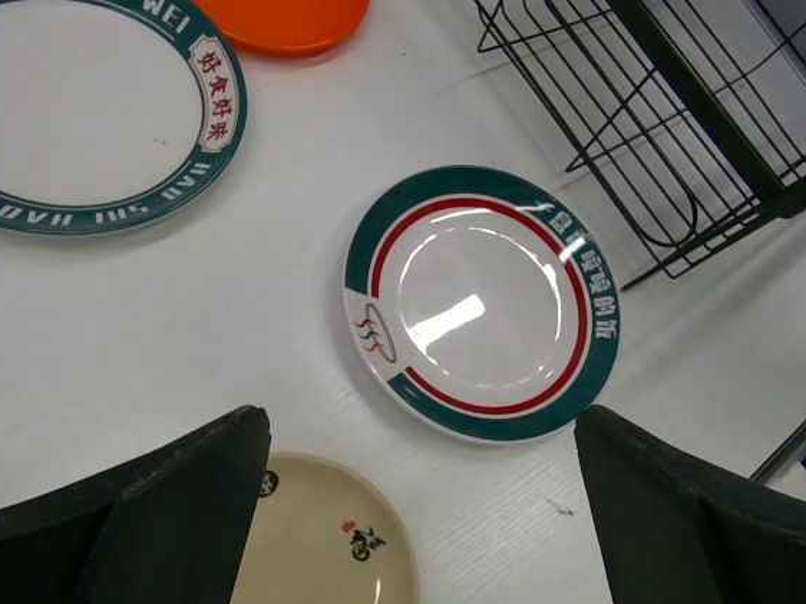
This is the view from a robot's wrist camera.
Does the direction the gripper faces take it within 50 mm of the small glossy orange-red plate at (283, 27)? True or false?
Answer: False
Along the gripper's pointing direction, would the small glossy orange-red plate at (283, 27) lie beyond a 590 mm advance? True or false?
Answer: False
